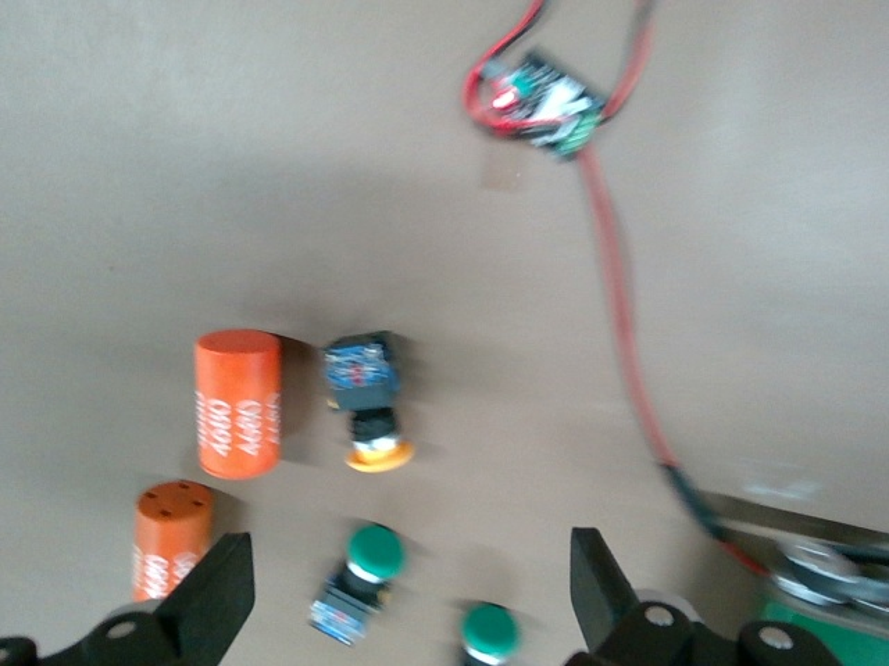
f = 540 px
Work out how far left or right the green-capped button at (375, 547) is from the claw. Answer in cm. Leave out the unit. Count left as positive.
3.8
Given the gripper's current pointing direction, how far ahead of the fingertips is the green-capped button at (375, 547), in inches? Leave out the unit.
7.0
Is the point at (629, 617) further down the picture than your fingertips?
yes
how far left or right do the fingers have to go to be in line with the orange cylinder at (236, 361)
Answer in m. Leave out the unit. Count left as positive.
0.110
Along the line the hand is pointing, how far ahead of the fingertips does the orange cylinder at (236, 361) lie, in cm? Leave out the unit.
14.3
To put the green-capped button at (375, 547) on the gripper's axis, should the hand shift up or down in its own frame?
down
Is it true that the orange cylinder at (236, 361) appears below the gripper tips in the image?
no
